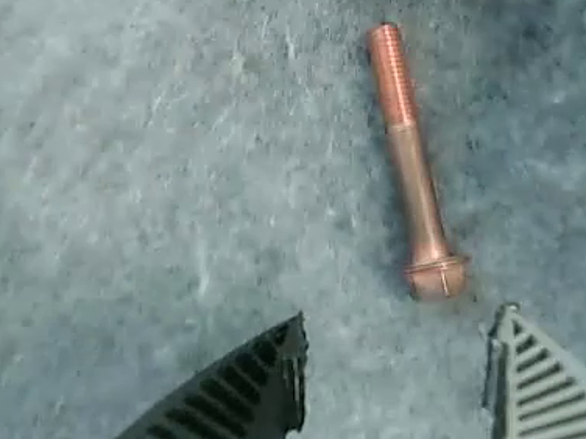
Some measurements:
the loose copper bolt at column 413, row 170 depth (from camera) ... 18.6 cm.
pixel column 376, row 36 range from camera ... 19.1 cm.
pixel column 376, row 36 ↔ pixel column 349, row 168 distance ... 3.7 cm.
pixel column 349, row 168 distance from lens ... 19.8 cm.
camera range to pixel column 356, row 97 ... 19.8 cm.
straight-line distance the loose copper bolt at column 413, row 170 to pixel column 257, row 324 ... 6.3 cm.
